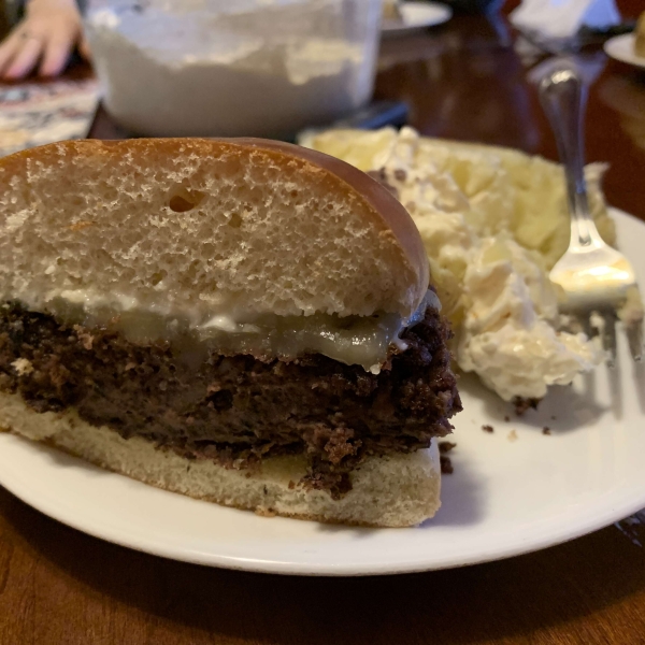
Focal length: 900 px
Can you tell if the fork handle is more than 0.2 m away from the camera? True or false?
True.
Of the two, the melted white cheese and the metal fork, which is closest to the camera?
Between the metal fork and the melted white cheese, the nearer to the camera turns out to be the melted white cheese.
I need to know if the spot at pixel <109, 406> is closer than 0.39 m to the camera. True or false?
True.
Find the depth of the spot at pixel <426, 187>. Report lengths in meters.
From the look of it, the spot at pixel <426, 187> is 0.283 m from the camera.
